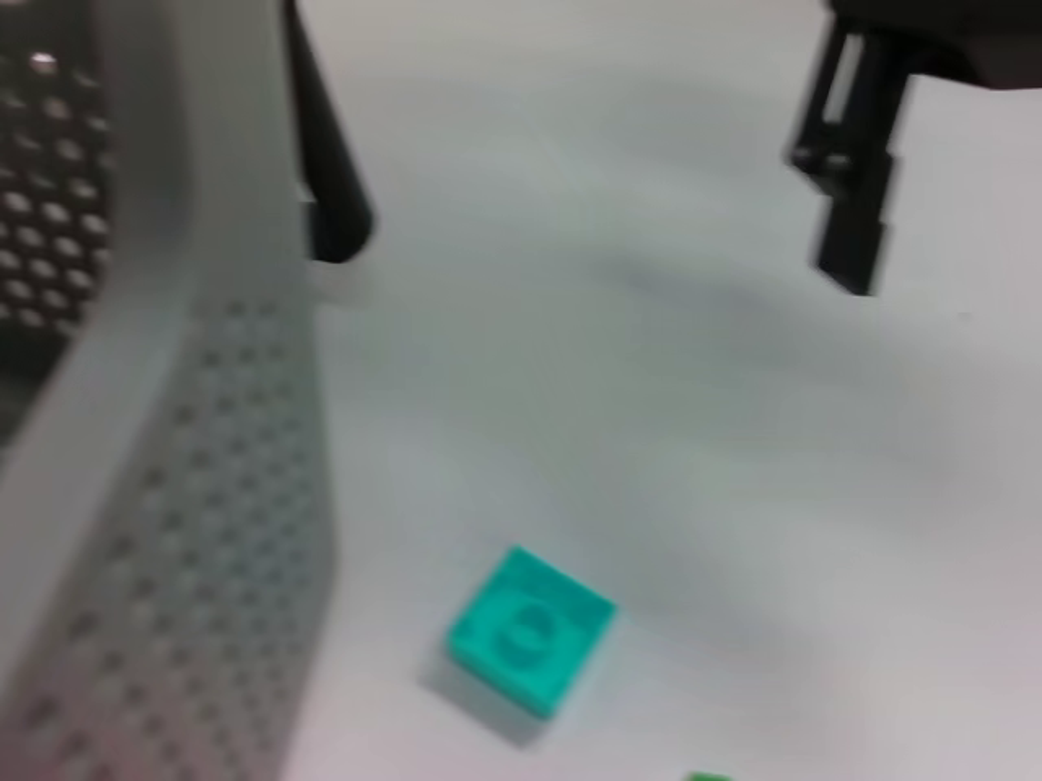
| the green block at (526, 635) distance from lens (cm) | 24 |
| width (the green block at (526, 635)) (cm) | 3 |
